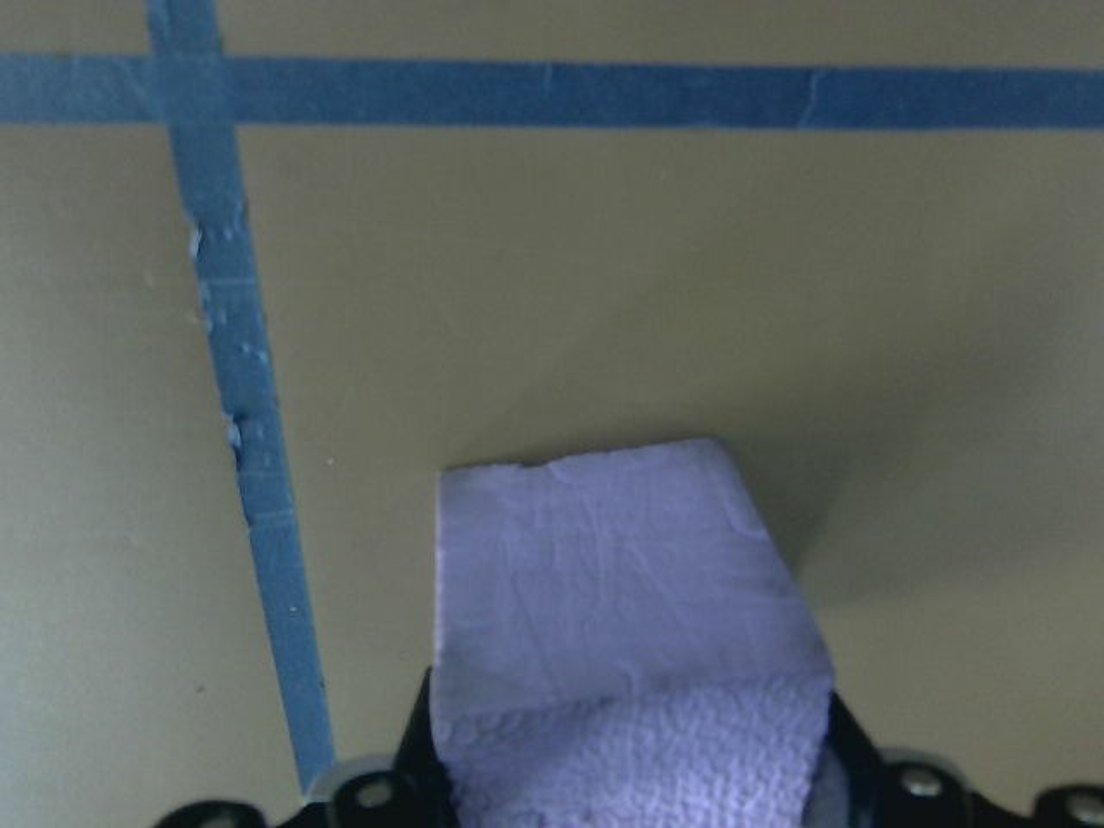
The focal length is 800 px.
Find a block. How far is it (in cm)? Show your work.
Location: (602, 585)
Edge pixels: (435, 633), (820, 633)
Apparent size = 820 - 435 = 385 px
Actual size ≈ 5.9 cm
Depth = focal length × actual size / apparent size = 800 × 5.9 / 385 = 12.3 cm
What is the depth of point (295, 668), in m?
0.183
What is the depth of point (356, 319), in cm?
14.2
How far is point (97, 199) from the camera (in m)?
0.127
